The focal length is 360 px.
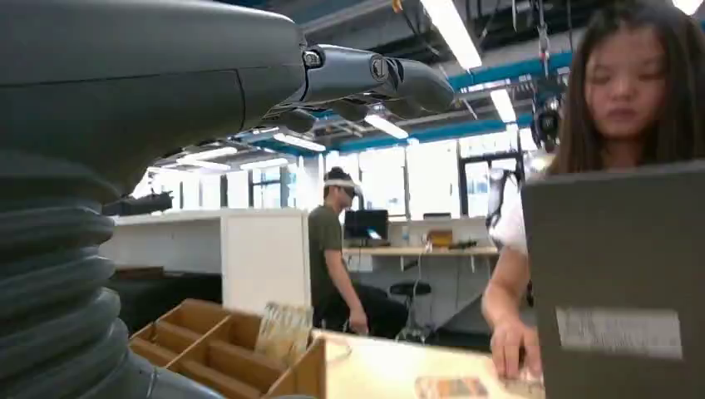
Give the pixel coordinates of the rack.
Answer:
(218, 353)

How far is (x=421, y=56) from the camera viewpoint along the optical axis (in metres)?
3.633

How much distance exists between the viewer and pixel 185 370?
27.1 cm

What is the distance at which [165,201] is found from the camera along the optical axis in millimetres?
894

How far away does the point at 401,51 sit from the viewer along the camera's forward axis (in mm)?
3573
